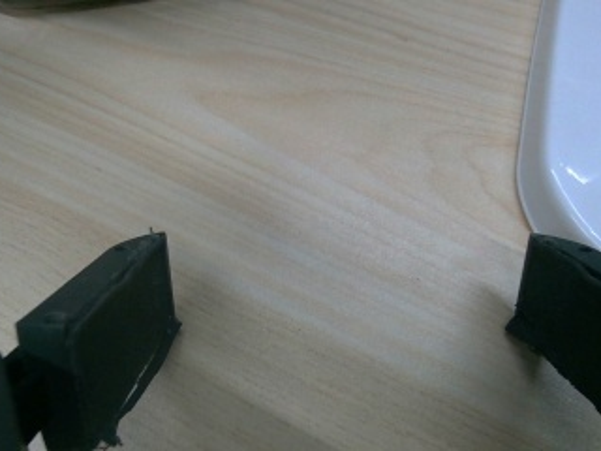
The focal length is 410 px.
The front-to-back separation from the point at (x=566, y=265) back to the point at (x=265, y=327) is 2.6cm.
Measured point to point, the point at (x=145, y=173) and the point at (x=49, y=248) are 3.2cm apart.
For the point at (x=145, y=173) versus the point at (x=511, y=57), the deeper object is the point at (x=511, y=57).
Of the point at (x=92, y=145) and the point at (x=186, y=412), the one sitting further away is the point at (x=92, y=145).
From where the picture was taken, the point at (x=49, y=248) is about 11.0cm away.
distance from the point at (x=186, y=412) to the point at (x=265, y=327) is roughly 2.5cm
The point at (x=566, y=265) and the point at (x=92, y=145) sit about 12.9cm from each other.
